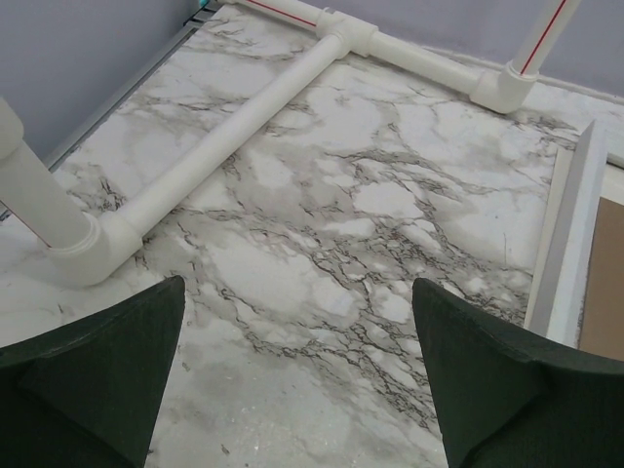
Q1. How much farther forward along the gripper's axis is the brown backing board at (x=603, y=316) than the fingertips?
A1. 5.4 cm

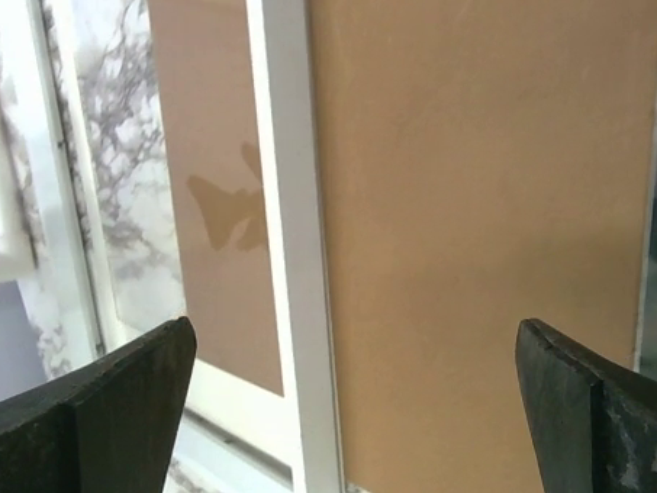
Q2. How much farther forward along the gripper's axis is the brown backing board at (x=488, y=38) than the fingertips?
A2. 11.6 cm

